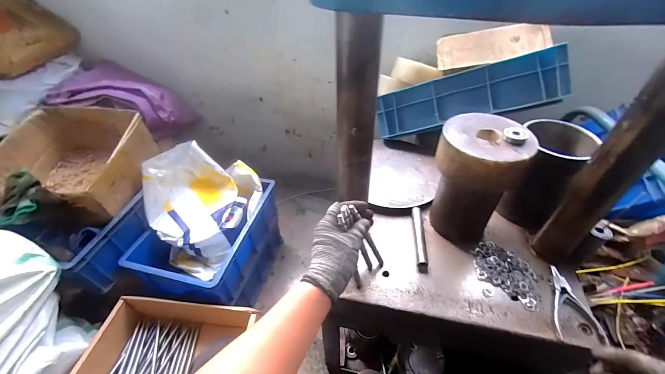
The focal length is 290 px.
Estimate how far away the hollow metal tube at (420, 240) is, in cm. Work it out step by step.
Edge pixels: (416, 207), (423, 273)
True size parallel to the image plane ~ 13.8 cm
Size in the image = sqrt((423 - 416)**2 + (273 - 207)**2) = 66 px
Distance = focal length * true size / size in the image = 290 * 13.8 / 66 = 60.6 cm
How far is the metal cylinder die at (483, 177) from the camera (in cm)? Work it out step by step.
Edge pixels: (504, 117), (436, 232)
True size parallel to the image plane ~ 26.0 cm
Size in the image = sqrt((504 - 436)**2 + (232 - 117)**2) = 134 px
Distance = focal length * true size / size in the image = 290 * 26.0 / 134 = 56.3 cm
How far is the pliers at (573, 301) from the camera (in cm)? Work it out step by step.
Edge pixels: (551, 265), (604, 343)
True size parallel to the image plane ~ 16.0 cm
Size in the image = sqrt((604 - 551)**2 + (343 - 265)**2) = 94 px
Distance = focal length * true size / size in the image = 290 * 16.0 / 94 = 49.4 cm
